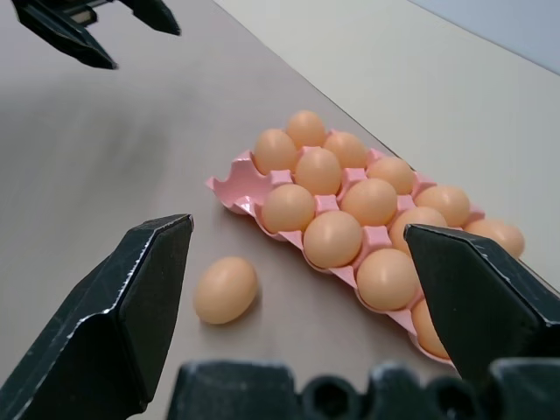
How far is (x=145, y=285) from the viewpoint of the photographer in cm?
6.5

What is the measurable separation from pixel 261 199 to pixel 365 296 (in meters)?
0.114

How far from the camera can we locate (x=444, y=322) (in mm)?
81

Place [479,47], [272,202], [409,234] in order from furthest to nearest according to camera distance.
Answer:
[479,47] → [272,202] → [409,234]

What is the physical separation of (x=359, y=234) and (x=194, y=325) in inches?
5.02

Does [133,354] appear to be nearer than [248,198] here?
Yes

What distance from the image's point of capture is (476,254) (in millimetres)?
69

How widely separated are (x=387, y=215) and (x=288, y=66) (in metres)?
0.317

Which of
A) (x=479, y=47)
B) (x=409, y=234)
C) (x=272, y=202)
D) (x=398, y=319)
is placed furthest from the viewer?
(x=479, y=47)

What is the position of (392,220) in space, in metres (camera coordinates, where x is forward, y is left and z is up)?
(0.268, -0.091, -0.009)

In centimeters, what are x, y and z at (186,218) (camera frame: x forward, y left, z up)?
(9.3, 2.4, -0.3)

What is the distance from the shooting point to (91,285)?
6.0 cm

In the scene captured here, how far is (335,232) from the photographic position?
0.769 feet

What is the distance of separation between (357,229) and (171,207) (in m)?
0.156

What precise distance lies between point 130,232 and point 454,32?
676 mm

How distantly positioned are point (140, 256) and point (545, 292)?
74 mm

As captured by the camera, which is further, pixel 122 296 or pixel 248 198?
pixel 248 198

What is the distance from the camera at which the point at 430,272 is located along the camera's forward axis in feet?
0.293

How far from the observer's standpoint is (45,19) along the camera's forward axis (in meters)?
0.216

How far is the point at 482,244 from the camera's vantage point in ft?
0.235

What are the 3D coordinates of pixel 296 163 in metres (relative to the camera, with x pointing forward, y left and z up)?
(0.305, -0.018, 0.040)

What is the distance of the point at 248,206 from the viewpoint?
270 mm

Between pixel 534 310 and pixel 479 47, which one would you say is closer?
pixel 534 310
